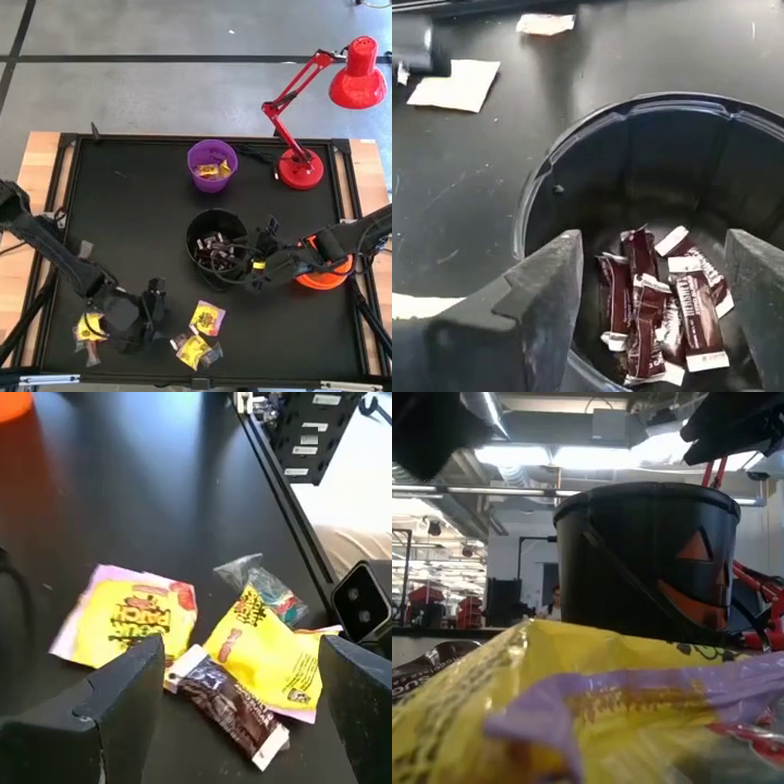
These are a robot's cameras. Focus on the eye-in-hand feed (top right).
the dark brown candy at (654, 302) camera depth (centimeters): 26
